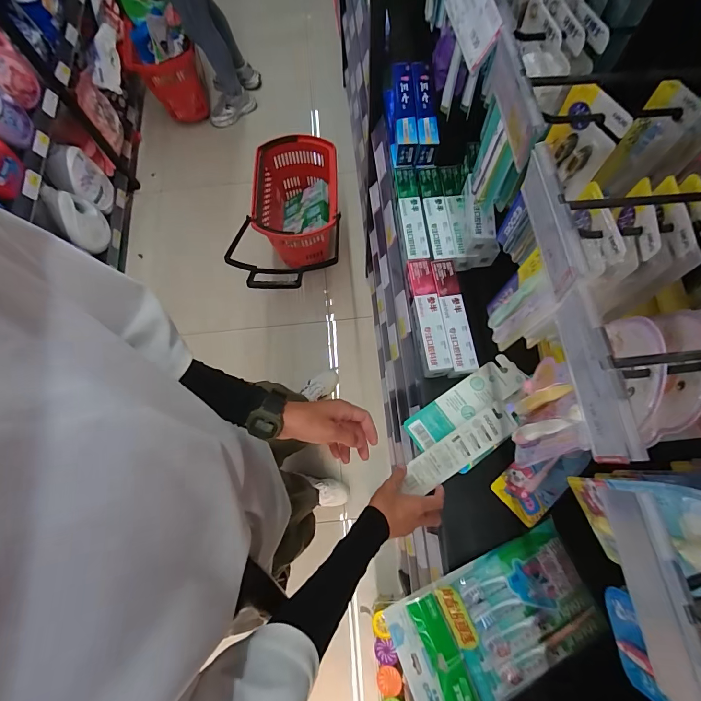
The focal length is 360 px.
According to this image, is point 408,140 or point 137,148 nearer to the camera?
point 408,140

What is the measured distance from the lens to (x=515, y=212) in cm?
46.2

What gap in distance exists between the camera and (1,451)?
17.7 centimetres

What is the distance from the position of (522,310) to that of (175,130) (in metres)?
2.09

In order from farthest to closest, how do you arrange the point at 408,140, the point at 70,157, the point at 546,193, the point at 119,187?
the point at 119,187, the point at 70,157, the point at 408,140, the point at 546,193

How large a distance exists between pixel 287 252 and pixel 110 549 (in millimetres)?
1347

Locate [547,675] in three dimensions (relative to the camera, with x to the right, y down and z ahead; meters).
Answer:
(0.286, 0.470, 0.526)

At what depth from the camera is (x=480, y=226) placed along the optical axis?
2.189 feet

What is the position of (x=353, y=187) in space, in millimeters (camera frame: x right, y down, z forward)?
(14, -859, 1911)

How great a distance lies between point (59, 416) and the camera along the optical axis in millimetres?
214

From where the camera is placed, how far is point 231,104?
1.83m

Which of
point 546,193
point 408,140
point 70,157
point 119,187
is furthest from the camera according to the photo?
point 119,187

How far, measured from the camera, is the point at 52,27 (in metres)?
1.35

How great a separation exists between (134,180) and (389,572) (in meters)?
1.98

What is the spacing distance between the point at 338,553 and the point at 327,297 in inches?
58.49

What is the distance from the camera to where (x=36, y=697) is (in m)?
0.17

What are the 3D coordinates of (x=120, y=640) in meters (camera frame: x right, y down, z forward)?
(-0.137, 0.173, 0.216)

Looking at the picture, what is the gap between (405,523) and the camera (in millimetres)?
532

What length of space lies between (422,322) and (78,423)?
0.55 m

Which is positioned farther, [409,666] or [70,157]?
[70,157]

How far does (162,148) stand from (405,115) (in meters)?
1.60

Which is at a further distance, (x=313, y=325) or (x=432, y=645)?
(x=313, y=325)

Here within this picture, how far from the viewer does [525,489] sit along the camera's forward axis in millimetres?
629
